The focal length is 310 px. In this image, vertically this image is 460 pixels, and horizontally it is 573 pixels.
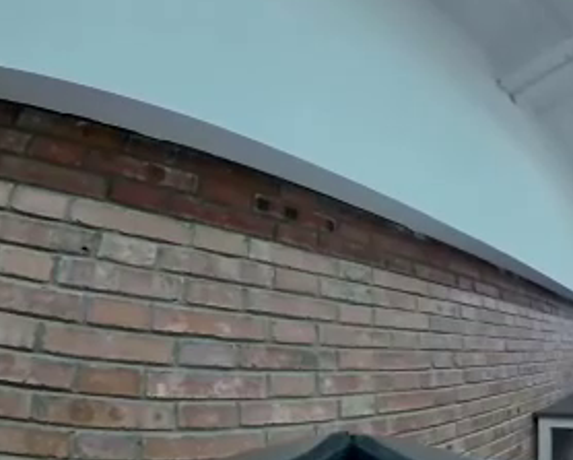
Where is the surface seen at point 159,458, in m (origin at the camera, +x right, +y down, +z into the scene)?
(-0.254, 0.409, 0.478)

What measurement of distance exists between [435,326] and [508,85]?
80.12 inches

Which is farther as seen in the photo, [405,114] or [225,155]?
[405,114]

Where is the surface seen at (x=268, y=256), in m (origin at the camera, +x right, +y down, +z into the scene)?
(-0.042, 0.062, 0.739)

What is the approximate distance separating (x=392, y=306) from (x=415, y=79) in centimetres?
91.4

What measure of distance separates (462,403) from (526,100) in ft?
8.16

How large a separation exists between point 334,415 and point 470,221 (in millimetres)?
804

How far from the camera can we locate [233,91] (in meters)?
0.68

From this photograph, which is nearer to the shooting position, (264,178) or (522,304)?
(264,178)

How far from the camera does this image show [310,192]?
868 mm

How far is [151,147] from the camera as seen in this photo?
703 millimetres

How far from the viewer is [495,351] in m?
1.06

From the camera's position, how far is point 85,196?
0.60 metres

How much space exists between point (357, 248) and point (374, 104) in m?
0.46

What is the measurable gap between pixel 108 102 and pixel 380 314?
2.700 ft

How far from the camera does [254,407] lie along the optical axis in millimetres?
591

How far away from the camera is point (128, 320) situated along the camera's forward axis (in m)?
0.56

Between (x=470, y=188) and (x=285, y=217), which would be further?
(x=470, y=188)

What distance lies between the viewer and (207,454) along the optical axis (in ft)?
1.69

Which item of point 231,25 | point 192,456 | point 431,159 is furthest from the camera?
point 431,159

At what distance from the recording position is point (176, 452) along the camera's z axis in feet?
1.62

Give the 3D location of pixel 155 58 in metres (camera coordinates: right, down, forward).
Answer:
(-0.278, -0.358, 0.622)

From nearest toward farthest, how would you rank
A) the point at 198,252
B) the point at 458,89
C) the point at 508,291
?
the point at 198,252, the point at 508,291, the point at 458,89
